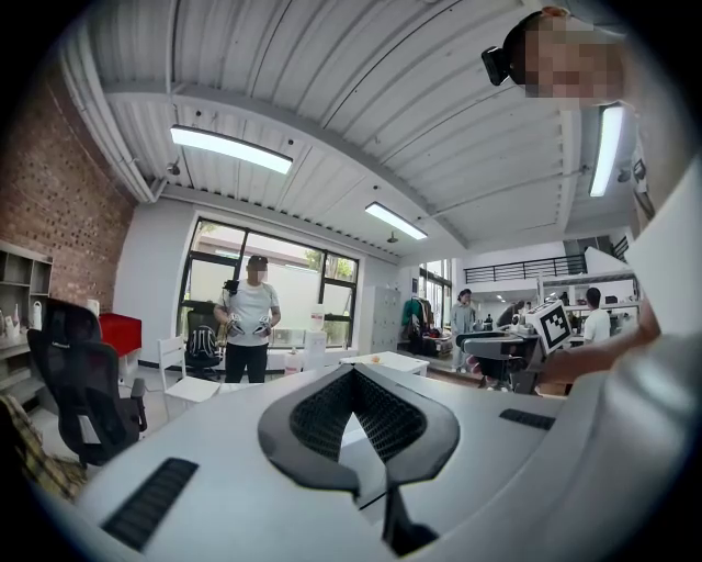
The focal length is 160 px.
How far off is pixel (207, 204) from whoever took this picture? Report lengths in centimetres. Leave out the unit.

209.3

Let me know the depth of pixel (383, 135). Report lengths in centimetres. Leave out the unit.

126.8

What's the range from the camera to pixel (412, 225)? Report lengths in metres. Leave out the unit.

2.272

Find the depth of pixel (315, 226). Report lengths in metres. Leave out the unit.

3.246

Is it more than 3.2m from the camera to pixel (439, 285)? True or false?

True

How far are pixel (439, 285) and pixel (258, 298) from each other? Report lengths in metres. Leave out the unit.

5.174

